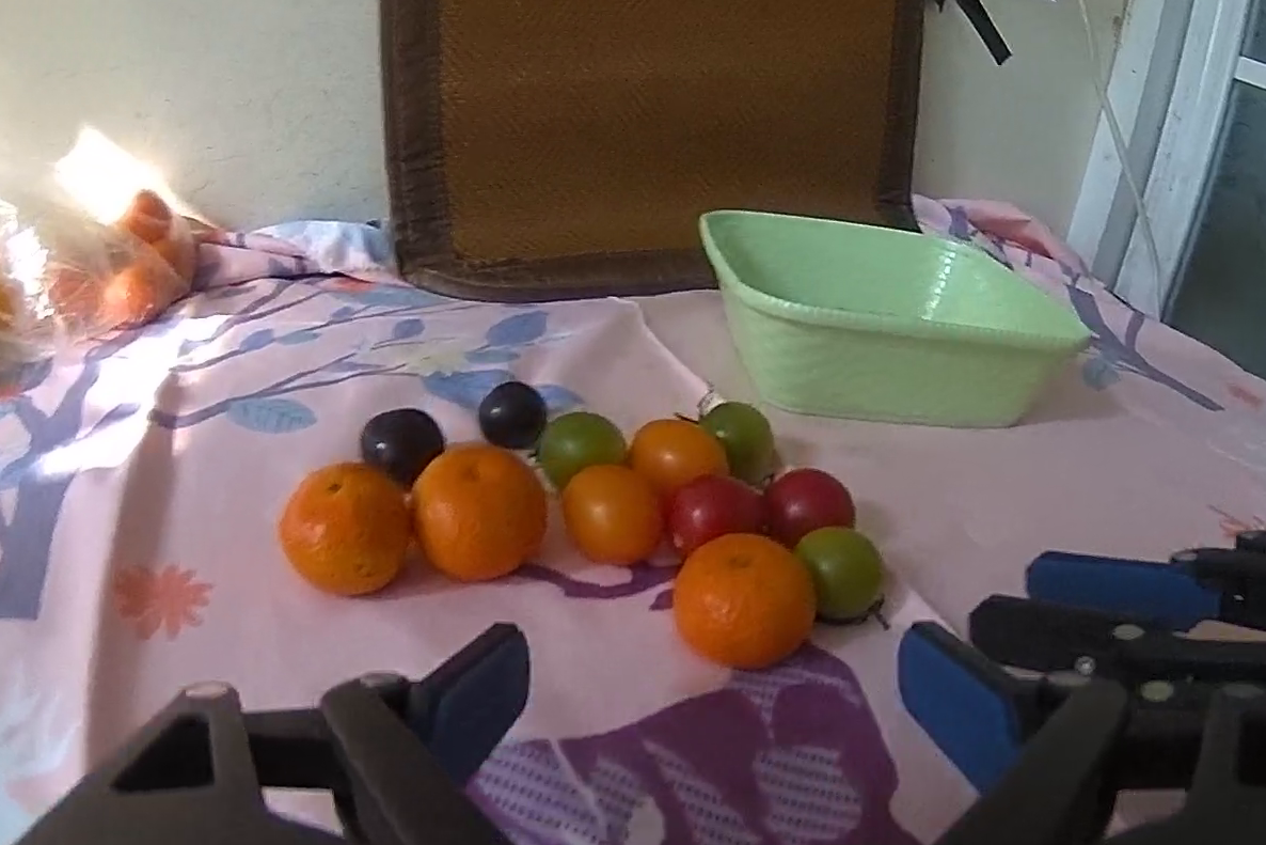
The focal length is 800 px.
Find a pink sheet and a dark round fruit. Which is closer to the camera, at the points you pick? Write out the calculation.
Pink sheet: at (63, 549), depth ≈ 18.5 cm
Dark round fruit: at (513, 415), depth ≈ 27.7 cm
Comparison: 18.5 < 27.7
Answer: pink sheet
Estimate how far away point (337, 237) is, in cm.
42.2
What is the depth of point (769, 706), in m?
0.198
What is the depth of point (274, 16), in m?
0.361
